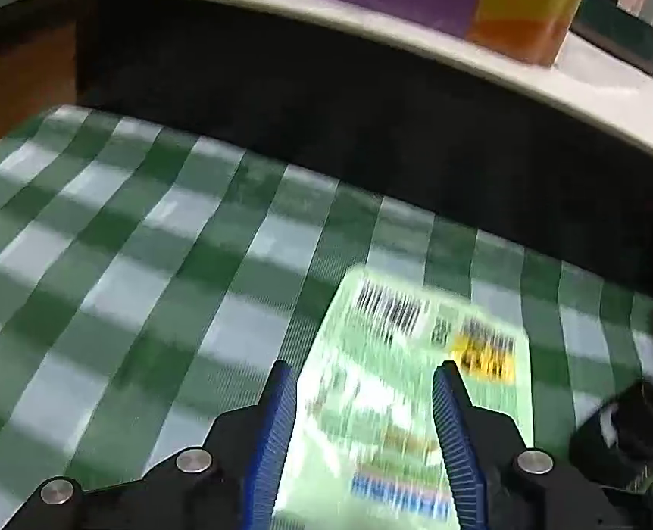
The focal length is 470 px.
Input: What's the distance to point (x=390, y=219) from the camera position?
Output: 260 mm
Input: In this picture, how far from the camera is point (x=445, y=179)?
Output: 252 mm
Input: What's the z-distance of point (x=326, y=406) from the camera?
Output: 173 mm
